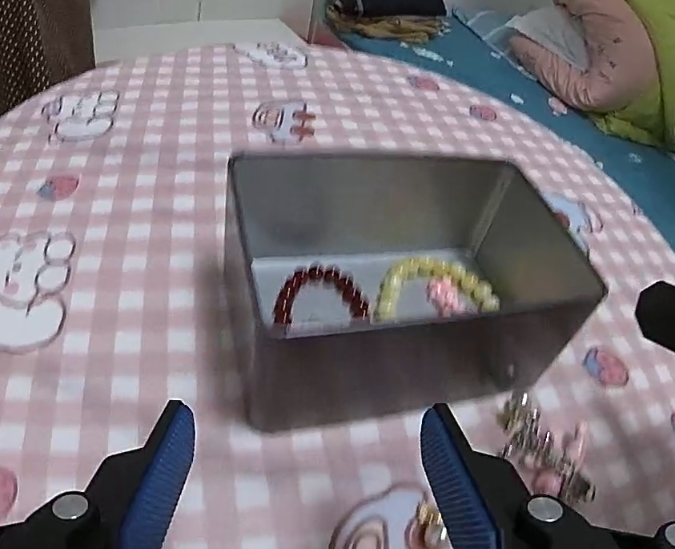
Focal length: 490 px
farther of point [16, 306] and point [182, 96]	Point [182, 96].
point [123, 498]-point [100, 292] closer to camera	Point [123, 498].
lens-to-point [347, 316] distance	23.0cm.
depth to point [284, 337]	14.0cm.
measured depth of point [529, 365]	20.3cm.
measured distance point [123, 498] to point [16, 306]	17.1cm.
